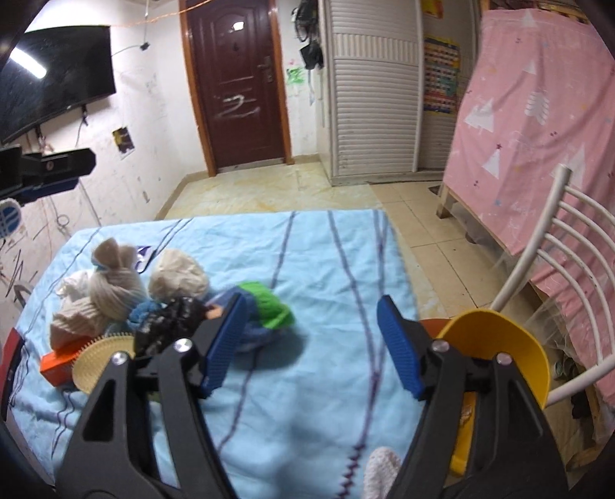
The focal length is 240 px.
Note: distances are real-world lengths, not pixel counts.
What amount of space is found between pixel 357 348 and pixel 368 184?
6.243ft

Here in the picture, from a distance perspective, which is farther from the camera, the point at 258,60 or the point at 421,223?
the point at 258,60

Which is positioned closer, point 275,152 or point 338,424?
point 338,424

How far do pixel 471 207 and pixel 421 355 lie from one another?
4.593 ft

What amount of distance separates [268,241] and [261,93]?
87.04 inches

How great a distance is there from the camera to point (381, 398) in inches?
4.82

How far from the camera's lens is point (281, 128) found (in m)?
2.14

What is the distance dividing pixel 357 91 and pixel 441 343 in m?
1.77

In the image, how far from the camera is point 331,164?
1804mm

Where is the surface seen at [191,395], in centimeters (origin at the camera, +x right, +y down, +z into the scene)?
(-3.4, 4.4, 5.1)

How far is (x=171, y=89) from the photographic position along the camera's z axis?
163.0cm

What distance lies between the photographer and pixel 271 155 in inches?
91.11

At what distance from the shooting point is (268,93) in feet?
6.22

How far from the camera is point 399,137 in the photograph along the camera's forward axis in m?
1.68

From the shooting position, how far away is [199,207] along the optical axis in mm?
1843

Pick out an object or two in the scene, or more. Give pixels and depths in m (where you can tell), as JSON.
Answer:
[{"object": "blue-and-green wad", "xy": [265, 306], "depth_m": 0.153}, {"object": "round ridged lid", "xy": [95, 362]}, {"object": "black crumpled wrapper", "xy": [169, 323], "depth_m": 0.130}, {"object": "chair", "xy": [557, 268]}, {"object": "orange box", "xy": [61, 359]}, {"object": "bin", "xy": [499, 345], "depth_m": 0.265}]

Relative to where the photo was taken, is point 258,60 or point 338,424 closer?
point 338,424

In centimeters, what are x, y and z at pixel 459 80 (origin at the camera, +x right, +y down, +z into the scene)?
(127.1, -138.8, 137.0)
